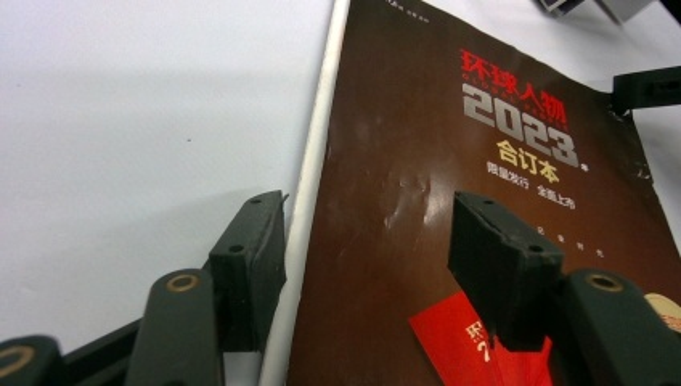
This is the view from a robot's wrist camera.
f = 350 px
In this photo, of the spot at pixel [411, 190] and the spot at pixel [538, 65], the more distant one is the spot at pixel [538, 65].
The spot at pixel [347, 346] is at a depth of 101 millimetres.
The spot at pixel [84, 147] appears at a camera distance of 101 millimetres.
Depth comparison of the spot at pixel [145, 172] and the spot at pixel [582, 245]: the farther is the spot at pixel [582, 245].
